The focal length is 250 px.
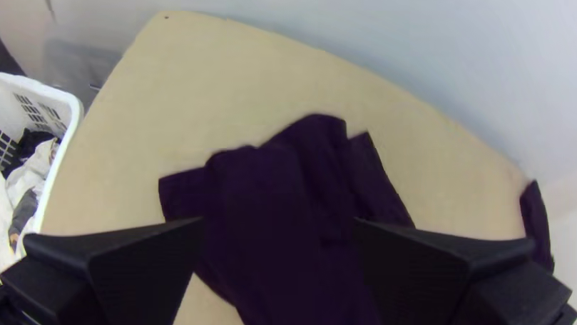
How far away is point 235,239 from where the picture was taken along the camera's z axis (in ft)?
0.829

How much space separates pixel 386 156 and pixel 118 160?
0.372m

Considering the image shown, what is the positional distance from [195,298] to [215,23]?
15.99 inches

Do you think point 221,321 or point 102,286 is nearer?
point 102,286

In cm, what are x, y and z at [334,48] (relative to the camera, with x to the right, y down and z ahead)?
(8.4, -20.3, 40.1)

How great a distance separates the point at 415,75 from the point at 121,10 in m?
0.602

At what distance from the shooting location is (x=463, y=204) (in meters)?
0.375

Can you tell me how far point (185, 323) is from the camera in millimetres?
214

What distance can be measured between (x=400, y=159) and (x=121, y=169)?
0.394 m

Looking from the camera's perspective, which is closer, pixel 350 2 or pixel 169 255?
pixel 169 255

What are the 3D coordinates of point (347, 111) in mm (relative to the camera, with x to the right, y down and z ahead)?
(90, -77, 361)

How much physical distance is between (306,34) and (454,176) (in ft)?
1.232

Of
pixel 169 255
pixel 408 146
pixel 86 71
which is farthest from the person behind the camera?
pixel 86 71

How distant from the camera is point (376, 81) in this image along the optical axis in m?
0.404

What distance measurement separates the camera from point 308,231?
10.76 inches

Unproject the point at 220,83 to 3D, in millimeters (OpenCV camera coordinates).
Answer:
(-93, -109, 320)

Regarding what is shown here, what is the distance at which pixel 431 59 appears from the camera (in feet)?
1.210

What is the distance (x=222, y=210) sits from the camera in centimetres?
25.9

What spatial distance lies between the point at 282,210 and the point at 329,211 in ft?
0.188

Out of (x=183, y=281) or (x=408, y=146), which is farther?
(x=408, y=146)

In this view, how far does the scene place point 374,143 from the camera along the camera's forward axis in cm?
35.5

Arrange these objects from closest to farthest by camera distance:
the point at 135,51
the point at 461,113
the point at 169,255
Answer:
1. the point at 169,255
2. the point at 135,51
3. the point at 461,113

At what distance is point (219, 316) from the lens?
8.95 inches
